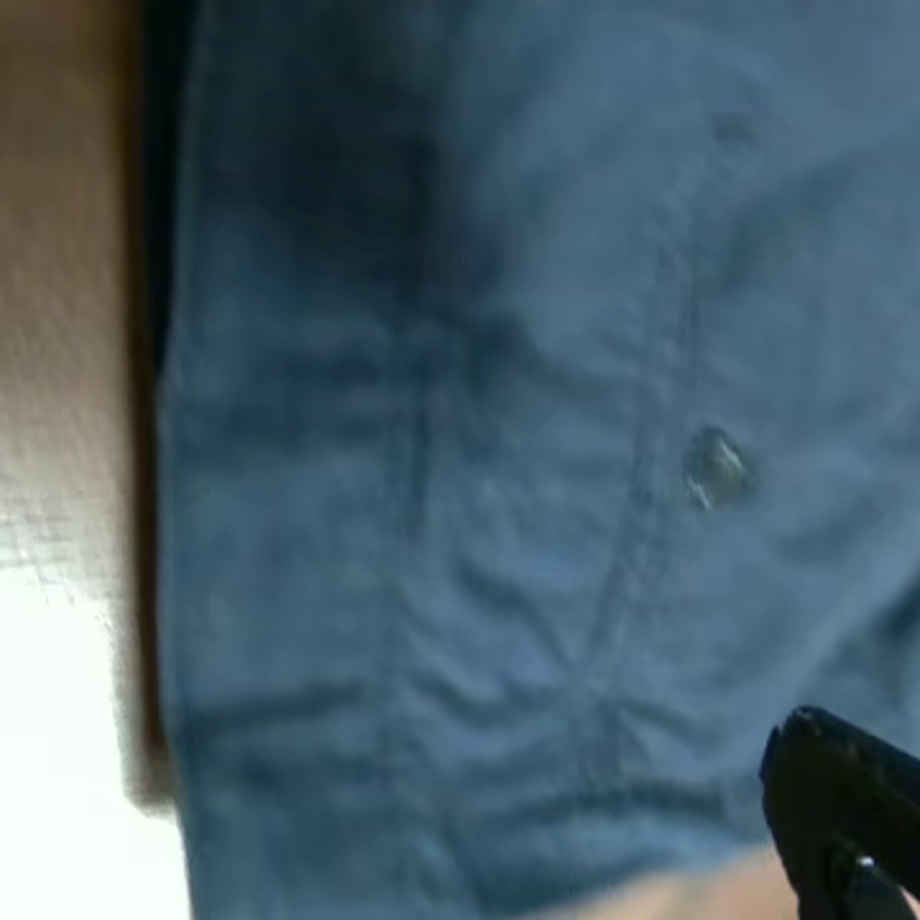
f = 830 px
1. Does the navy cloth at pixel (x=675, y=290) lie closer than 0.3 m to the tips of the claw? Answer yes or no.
Yes
